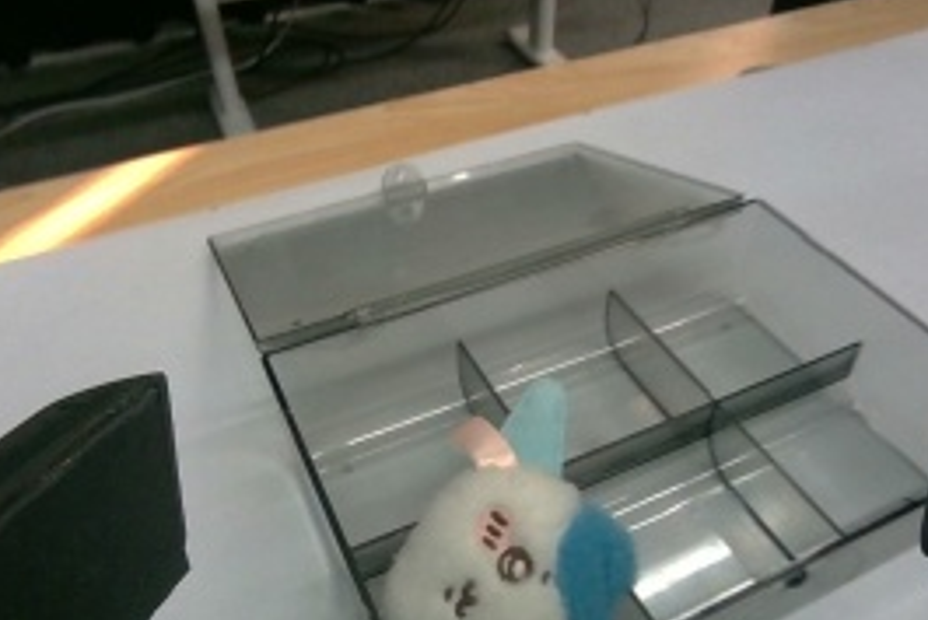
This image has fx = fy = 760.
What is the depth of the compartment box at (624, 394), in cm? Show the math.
Real size ≈ 18.6 cm
Opposite edges: (328, 514), (876, 292)
Size in the image = √((876 − 328)² + (514 − 292)²) = 591 px
Depth = focal length × real size / size in the image = 760 × 18.6 / 591 = 23.9 cm
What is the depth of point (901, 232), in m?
0.334
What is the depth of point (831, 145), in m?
0.386
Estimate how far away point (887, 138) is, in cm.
39.1
